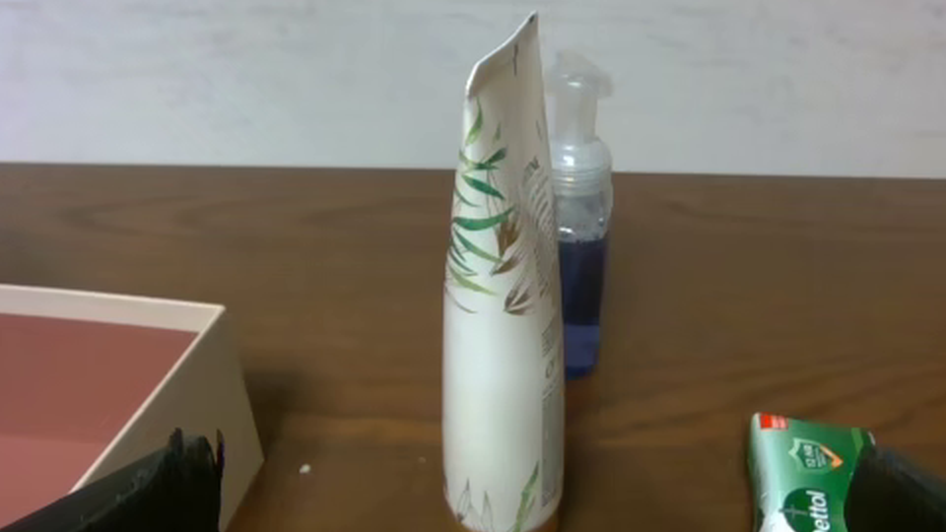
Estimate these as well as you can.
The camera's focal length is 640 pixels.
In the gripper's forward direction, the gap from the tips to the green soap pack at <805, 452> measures 15.7 cm.
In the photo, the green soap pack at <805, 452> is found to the right of the gripper.
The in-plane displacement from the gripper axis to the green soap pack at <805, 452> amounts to 12.4 cm right and 13.0 cm down.
